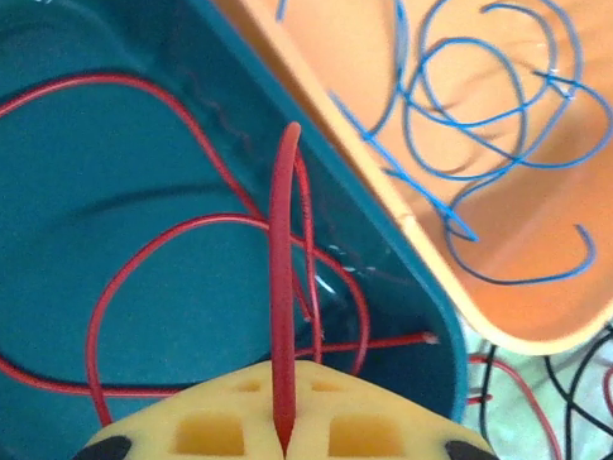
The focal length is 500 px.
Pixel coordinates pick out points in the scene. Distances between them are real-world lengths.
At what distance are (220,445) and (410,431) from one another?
2.6 cm

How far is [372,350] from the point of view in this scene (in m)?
0.22

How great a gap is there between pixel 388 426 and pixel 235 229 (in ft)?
0.49

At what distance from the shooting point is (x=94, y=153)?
0.19 m

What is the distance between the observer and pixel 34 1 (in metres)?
0.17

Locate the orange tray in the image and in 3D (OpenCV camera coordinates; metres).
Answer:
(532, 334), at (0.088, 0.040, 0.200)

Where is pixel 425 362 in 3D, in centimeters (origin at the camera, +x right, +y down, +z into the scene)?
(4.5, 5.0, 19.6)

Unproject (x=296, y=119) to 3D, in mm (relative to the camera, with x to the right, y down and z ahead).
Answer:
(-3, -35, 154)

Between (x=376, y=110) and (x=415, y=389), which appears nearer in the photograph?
(x=415, y=389)

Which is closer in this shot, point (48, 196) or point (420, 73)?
point (48, 196)

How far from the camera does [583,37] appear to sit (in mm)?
246

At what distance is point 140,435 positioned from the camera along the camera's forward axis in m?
0.06

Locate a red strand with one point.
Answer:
(282, 277)

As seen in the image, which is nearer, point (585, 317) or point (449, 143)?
point (585, 317)

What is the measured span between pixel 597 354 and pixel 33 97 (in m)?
0.32

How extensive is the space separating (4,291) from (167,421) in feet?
0.49

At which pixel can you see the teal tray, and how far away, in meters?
(444,365), 0.188 meters

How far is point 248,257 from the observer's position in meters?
0.21

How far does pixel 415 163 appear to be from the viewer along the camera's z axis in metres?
0.24

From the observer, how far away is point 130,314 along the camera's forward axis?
0.653 ft
